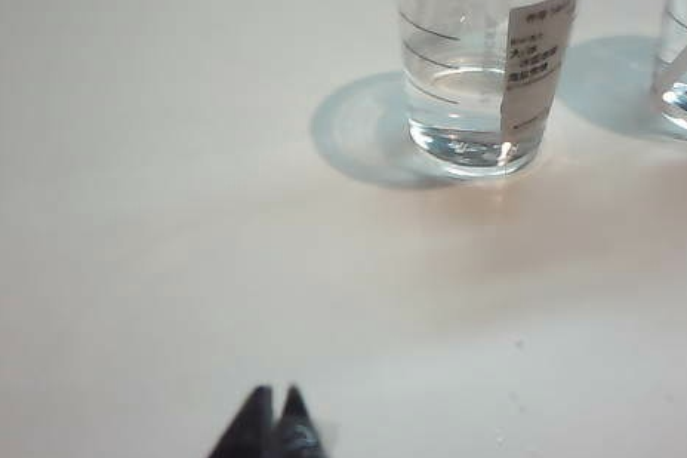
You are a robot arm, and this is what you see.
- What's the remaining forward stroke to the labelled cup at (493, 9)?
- That'd be 0.18 m.
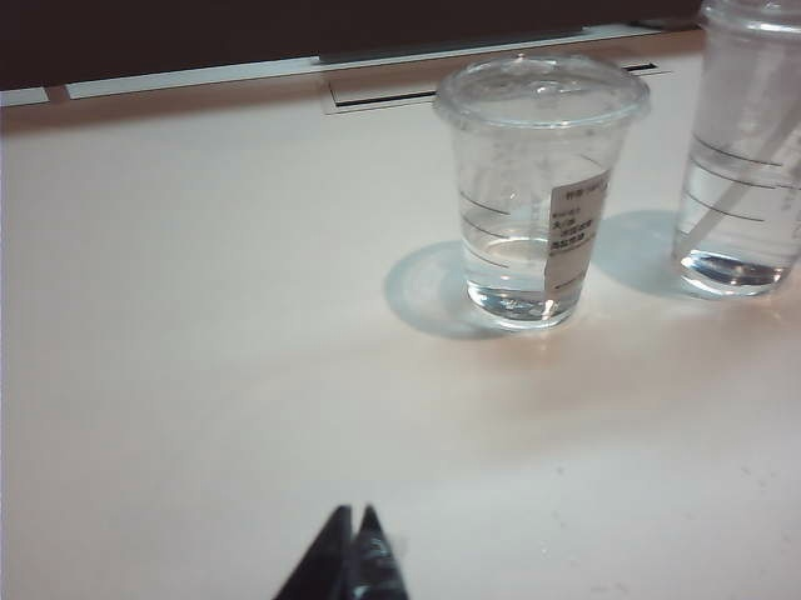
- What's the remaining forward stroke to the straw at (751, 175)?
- That'd be 0.21 m.
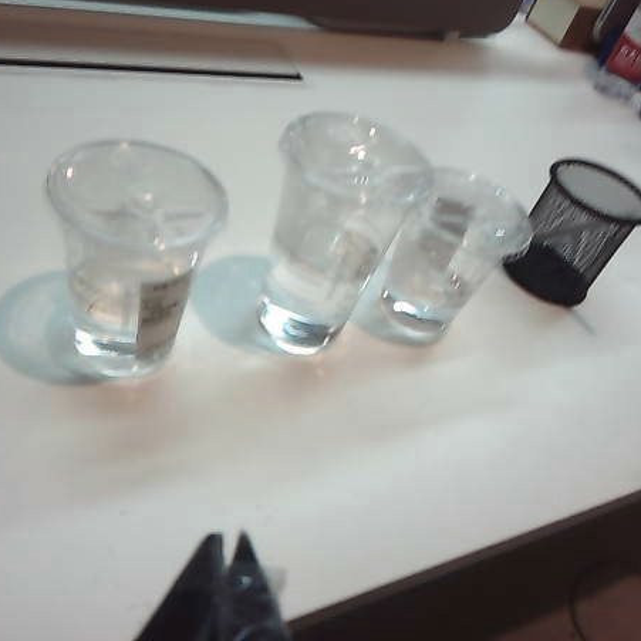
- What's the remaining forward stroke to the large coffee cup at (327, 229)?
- That'd be 0.29 m.
